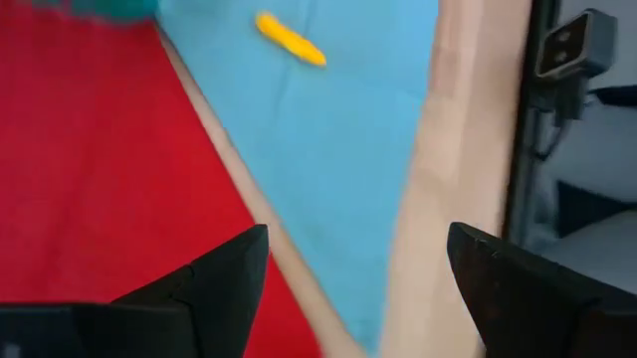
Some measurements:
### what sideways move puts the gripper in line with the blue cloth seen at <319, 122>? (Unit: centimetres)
left 1.2cm

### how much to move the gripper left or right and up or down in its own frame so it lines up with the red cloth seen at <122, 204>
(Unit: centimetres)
left 15.1cm; down 3.6cm

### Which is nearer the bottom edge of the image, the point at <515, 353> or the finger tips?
the point at <515, 353>

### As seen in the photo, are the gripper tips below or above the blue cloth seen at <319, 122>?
below

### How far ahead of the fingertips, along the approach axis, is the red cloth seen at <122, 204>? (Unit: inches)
approximately 4.3in

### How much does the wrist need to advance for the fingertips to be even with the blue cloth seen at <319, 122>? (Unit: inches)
approximately 6.4in

